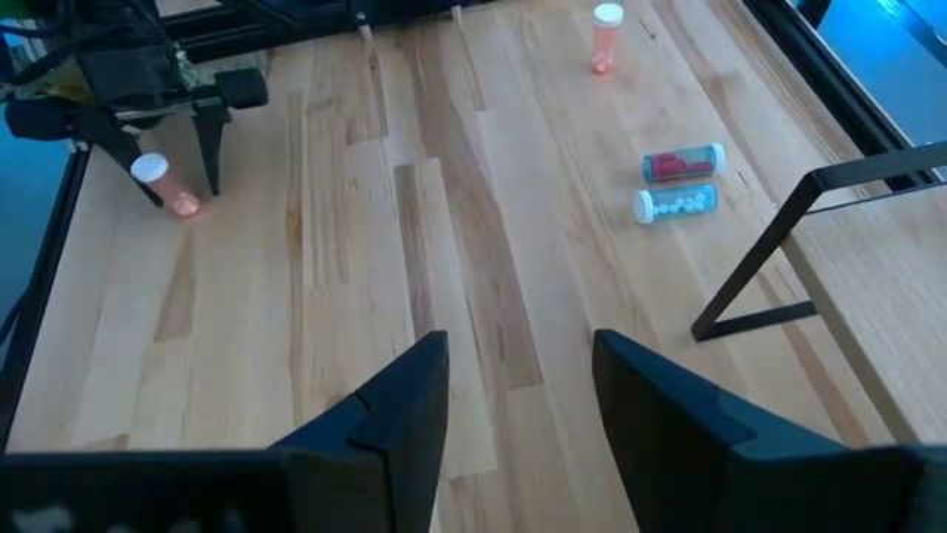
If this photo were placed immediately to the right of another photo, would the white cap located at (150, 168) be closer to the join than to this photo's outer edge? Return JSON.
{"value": "yes"}

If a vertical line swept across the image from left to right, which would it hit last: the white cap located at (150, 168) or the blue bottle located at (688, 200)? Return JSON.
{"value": "the blue bottle"}

